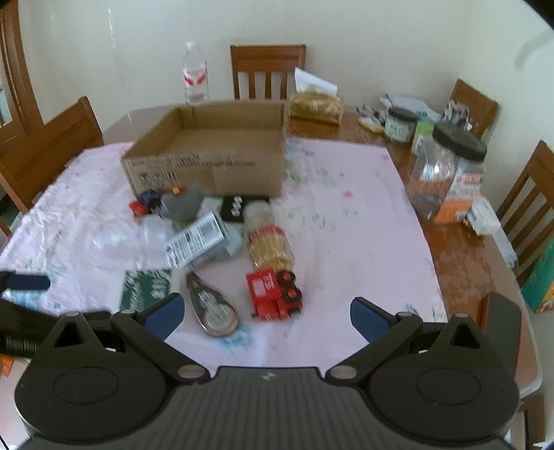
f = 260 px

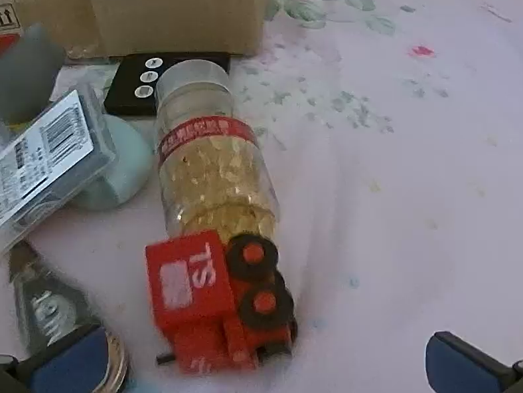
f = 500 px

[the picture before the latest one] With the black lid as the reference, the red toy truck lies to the left in the picture.
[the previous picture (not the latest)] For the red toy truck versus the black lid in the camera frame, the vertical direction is down.
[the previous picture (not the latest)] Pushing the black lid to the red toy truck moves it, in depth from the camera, closer
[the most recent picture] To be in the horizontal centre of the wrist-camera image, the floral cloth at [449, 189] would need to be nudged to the left.
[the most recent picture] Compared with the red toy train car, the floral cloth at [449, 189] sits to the right in the photo.
